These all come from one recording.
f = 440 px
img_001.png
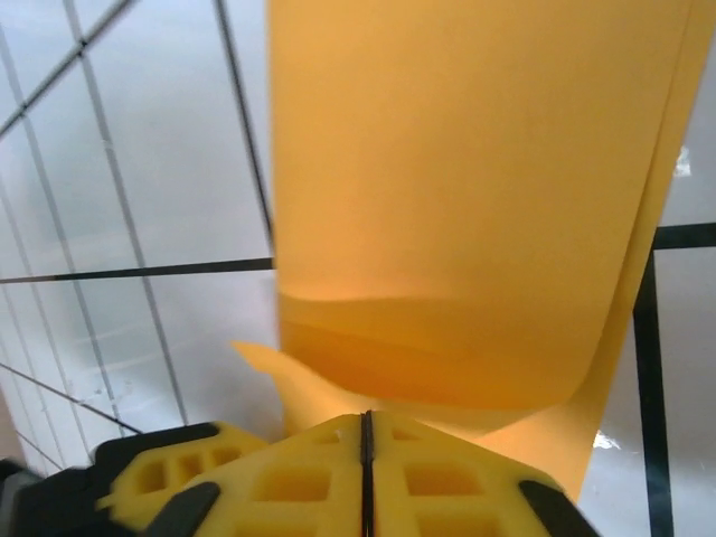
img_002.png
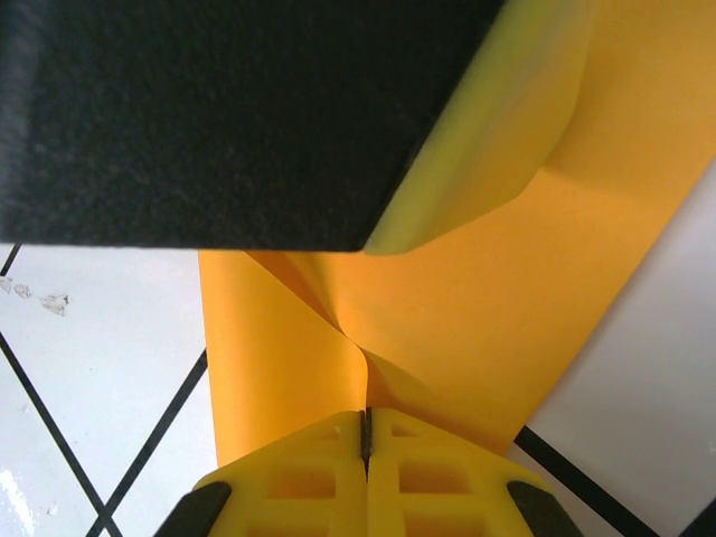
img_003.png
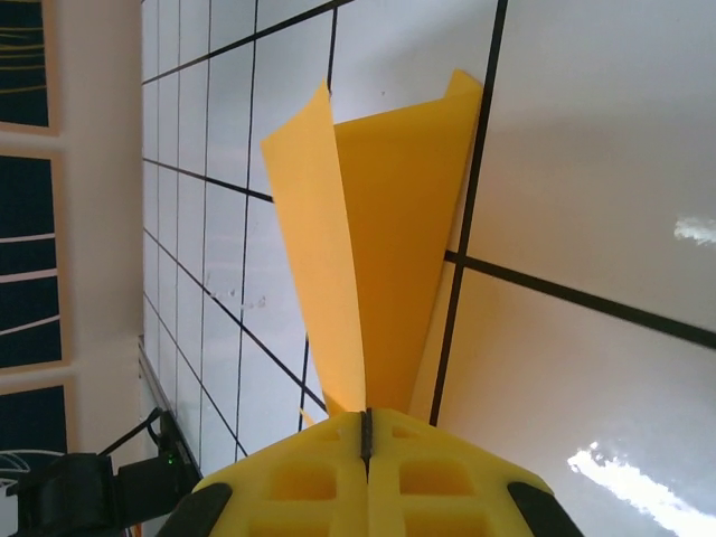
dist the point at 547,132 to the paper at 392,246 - 57 millimetres
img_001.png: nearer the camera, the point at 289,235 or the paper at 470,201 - the paper at 470,201
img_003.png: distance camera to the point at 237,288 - 335 millimetres
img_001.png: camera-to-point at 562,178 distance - 82 millimetres
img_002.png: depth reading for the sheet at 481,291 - 90 millimetres
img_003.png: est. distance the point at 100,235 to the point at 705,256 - 727 millimetres
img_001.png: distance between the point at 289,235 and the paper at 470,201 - 60 millimetres
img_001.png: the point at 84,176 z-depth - 223 millimetres
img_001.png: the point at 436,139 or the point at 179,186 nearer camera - the point at 436,139
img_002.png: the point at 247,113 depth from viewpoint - 36 millimetres
